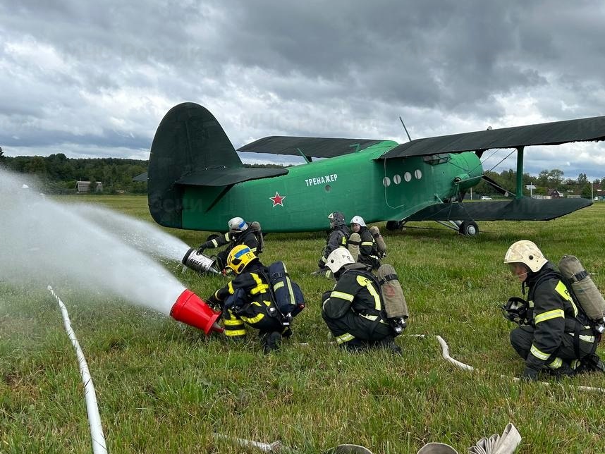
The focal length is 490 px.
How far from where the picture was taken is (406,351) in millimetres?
6000

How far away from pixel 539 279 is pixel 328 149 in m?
20.3

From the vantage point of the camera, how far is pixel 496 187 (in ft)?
69.1

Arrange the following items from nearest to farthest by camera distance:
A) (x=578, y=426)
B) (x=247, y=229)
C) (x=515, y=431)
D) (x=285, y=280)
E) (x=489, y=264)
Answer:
(x=515, y=431) → (x=578, y=426) → (x=285, y=280) → (x=247, y=229) → (x=489, y=264)

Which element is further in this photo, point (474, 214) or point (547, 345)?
point (474, 214)

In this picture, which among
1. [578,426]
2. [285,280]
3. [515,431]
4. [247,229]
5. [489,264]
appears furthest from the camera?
[489,264]

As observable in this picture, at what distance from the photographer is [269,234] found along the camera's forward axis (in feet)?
69.6

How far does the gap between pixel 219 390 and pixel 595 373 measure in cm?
386

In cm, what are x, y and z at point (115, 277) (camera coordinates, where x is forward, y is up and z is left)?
(933, -92, 344)

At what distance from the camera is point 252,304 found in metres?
6.49

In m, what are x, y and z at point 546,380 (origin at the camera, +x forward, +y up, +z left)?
(4.78, -1.53, -2.44)

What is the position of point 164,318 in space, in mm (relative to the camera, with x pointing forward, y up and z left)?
(7623, -1382, 2068)

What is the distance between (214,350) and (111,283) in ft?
13.9

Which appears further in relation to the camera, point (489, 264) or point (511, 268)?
point (489, 264)

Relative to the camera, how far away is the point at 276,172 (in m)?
13.9

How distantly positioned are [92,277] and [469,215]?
44.6 feet

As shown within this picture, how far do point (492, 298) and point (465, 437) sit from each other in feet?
17.1

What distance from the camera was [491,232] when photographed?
20933 millimetres

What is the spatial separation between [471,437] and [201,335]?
4213 mm

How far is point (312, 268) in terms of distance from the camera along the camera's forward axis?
1246cm

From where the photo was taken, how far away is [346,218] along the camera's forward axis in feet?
61.5

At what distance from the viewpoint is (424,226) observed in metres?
25.3
